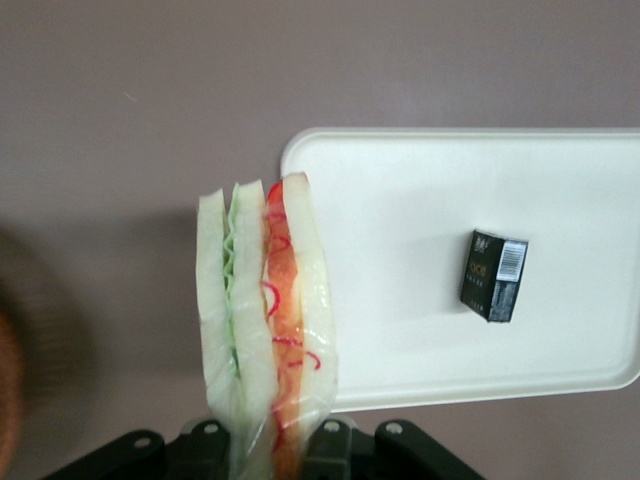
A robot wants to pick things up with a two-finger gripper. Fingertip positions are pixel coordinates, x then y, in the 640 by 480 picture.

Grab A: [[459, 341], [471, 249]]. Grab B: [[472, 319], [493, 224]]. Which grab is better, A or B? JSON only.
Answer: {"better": "B", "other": "slips"}

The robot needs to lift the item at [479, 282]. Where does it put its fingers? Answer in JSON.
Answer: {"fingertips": [[479, 319], [494, 225]]}

